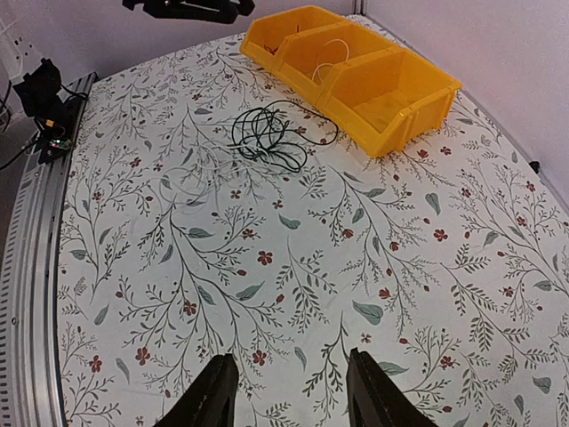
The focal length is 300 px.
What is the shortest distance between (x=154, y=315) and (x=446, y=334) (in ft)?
0.99

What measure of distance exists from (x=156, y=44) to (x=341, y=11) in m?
0.51

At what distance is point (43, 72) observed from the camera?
0.38 meters

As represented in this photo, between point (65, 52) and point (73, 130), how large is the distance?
0.913 ft

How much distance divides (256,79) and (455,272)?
1.439ft

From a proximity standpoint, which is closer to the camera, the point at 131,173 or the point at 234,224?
the point at 234,224

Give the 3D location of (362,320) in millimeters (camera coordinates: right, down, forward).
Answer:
(74, 105, 274)

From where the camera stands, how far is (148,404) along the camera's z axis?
0.24m

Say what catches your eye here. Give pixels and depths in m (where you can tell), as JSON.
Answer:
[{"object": "yellow bin", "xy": [400, 98], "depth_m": 0.448}, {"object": "faint pale wire", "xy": [191, 182]}]

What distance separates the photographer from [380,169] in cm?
37.3

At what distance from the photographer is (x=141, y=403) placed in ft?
0.78

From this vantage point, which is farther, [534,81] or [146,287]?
[534,81]

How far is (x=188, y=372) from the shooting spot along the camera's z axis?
256 millimetres

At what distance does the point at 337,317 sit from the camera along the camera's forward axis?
279 millimetres

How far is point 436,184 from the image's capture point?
13.98 inches

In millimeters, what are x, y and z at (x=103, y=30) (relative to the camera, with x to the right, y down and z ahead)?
(-438, -434, 547)

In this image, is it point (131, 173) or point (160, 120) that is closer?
point (131, 173)

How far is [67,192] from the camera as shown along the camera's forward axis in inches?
15.57
